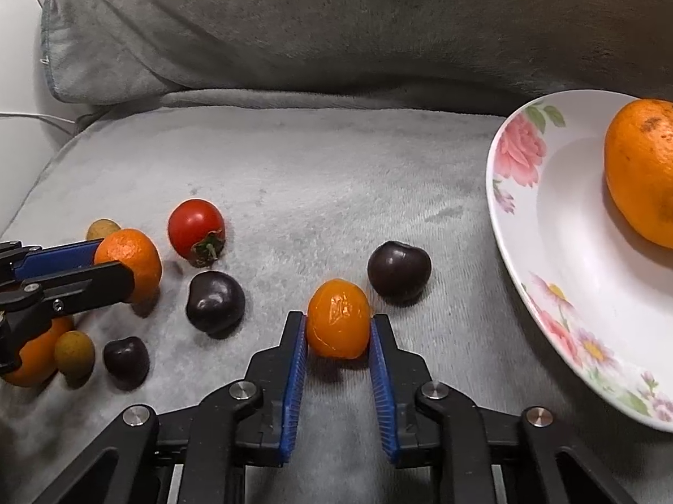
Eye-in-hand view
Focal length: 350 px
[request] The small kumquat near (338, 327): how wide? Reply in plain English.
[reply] The real width of the small kumquat near (338, 327) is roughly 2.2 cm.
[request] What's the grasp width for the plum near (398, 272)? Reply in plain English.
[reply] A grasp on the plum near (398, 272) requires a jaw opening of about 2.4 cm.
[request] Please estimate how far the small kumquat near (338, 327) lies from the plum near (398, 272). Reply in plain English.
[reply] Measured in 3D, the distance from the small kumquat near (338, 327) to the plum near (398, 272) is 3.3 cm.
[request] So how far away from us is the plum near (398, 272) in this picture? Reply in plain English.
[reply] Measured from the camera, the plum near (398, 272) is 12.9 cm away.
